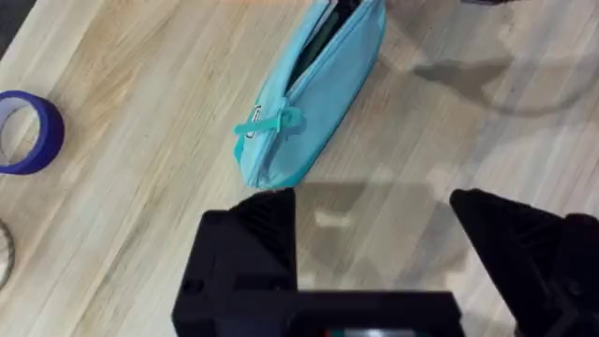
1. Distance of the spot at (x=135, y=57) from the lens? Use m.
0.405 m
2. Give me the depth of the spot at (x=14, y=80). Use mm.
423 mm
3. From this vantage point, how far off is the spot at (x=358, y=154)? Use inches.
14.1 in
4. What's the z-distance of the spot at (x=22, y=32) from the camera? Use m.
0.429 m
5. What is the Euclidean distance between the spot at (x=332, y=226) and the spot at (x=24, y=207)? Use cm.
36.1 cm
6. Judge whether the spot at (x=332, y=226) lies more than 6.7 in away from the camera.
yep
